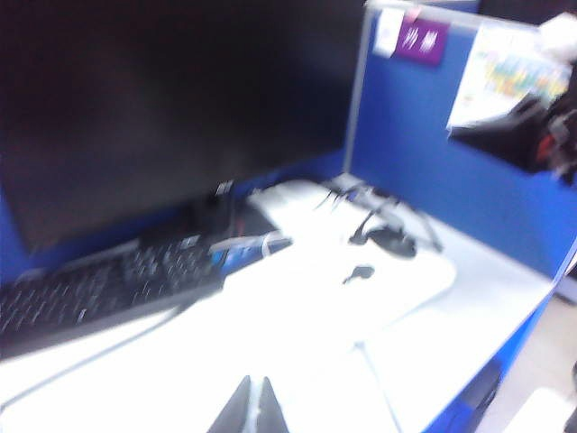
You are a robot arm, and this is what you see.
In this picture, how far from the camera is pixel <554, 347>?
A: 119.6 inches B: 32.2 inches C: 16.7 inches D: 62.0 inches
D: 62.0 inches
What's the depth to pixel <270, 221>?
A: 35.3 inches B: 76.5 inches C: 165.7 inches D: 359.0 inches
A: 35.3 inches
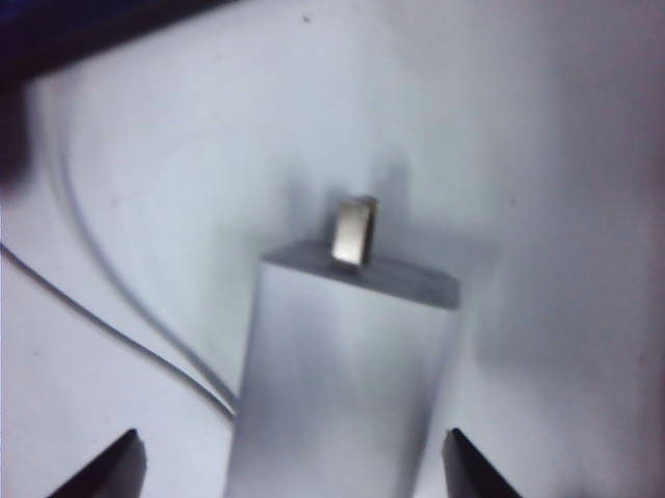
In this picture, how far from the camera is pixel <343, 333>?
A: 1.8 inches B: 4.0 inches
B: 4.0 inches
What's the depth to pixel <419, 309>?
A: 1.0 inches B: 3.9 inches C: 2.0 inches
B: 3.9 inches
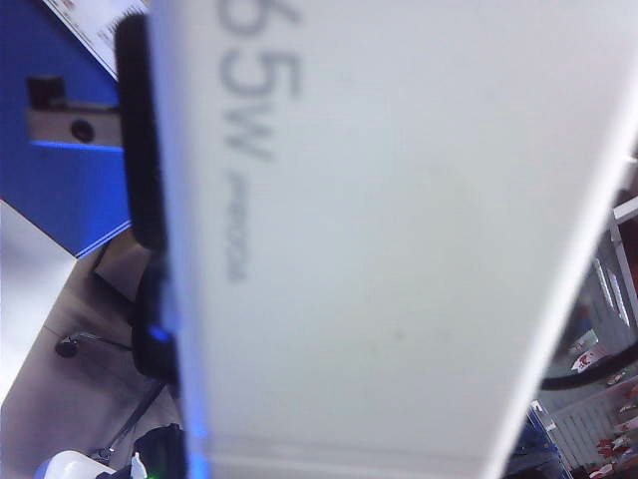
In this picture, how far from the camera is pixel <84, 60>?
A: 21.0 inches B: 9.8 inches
A: 21.0 inches
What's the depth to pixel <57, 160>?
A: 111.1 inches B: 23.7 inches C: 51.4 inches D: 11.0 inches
B: 23.7 inches
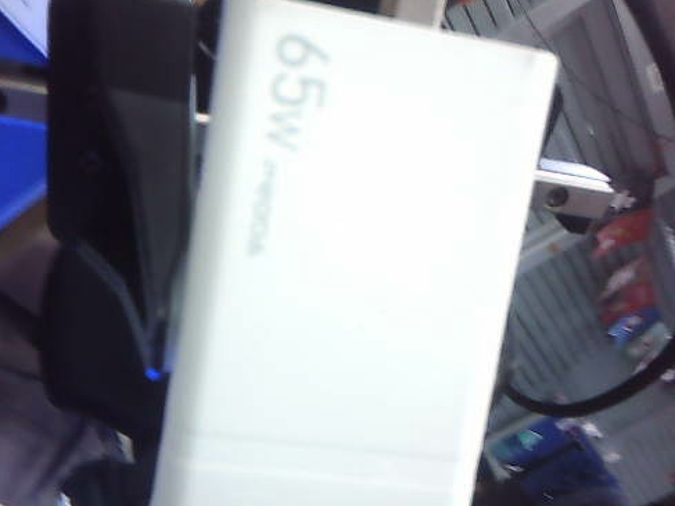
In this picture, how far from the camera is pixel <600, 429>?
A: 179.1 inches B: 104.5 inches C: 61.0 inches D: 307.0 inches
B: 104.5 inches
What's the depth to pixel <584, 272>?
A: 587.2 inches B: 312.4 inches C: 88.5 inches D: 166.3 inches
C: 88.5 inches
